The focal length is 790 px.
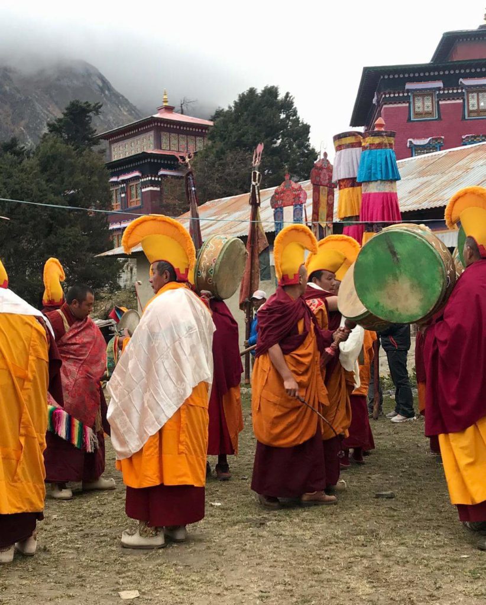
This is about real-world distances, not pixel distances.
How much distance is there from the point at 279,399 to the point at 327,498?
82 centimetres

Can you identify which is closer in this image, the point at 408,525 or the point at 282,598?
the point at 282,598

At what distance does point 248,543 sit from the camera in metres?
4.84

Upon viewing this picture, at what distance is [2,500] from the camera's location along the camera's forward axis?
14.1 ft

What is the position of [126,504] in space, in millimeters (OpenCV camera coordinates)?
(-700, 1216, 4773)

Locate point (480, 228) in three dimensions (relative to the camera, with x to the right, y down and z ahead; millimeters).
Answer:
(1420, -444, 4738)

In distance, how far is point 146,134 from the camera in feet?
133

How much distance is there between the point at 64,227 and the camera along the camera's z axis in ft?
84.2

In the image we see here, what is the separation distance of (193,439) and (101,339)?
7.01 feet

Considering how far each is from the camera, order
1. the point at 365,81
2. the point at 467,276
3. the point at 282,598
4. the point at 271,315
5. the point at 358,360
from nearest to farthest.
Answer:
the point at 282,598
the point at 467,276
the point at 271,315
the point at 358,360
the point at 365,81

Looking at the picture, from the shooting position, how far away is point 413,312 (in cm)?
485

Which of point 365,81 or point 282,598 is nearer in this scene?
point 282,598

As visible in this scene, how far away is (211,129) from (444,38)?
1123cm

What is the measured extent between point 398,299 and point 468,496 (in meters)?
1.23

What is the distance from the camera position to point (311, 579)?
4133 millimetres

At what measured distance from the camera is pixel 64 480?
6172 millimetres

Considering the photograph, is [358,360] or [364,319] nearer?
[364,319]

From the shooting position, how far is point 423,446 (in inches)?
328

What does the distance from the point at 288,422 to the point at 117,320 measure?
16.1 feet

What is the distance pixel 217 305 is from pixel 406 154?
23.9m

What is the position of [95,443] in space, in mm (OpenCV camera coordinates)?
(-1184, 1132, 6359)

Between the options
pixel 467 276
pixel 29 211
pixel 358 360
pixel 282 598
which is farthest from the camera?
pixel 29 211

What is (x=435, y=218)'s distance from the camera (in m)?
13.8
